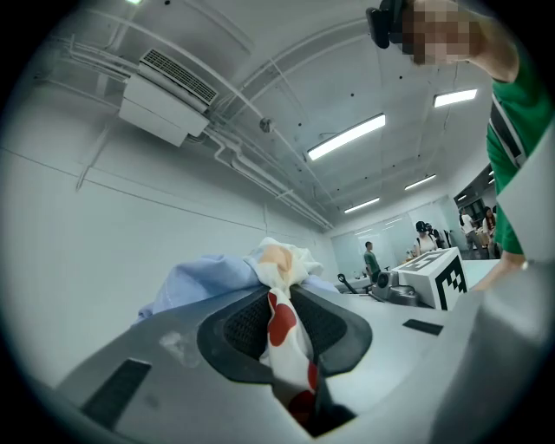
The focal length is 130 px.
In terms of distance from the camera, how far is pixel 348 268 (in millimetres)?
4454

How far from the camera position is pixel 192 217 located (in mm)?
1359

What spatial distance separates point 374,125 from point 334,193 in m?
3.407

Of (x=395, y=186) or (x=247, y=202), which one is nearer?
(x=247, y=202)

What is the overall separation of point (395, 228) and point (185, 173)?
5.899 metres

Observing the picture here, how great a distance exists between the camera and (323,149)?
1.650 meters

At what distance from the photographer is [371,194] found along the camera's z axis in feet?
14.609

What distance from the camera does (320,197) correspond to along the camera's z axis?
4597mm

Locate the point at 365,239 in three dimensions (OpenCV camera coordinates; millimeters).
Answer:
(3178, 687, 4388)

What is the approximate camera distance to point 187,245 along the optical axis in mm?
1207

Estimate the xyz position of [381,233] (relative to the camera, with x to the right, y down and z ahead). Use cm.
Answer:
(369.8, 44.8, 408.0)

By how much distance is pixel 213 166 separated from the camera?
6.101ft

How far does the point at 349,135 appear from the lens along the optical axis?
144.3 cm

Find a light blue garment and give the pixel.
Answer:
[203,282]

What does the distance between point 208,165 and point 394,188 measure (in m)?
5.916

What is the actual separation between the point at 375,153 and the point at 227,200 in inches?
148.83

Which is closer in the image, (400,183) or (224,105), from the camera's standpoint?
(224,105)
